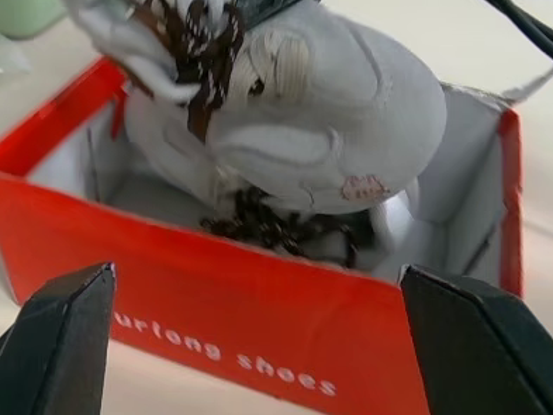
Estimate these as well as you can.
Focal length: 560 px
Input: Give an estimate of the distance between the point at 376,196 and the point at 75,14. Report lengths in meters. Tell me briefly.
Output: 0.121 m or so.
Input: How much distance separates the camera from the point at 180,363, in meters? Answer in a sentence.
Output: That's 0.228 m.
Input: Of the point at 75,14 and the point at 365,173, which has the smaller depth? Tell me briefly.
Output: the point at 75,14
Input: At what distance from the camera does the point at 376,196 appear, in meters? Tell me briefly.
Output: Around 0.214 m.
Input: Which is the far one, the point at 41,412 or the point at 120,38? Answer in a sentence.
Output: It would be the point at 120,38.
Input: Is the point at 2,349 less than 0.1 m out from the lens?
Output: yes
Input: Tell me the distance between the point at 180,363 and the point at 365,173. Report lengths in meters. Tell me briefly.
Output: Close to 0.108 m.
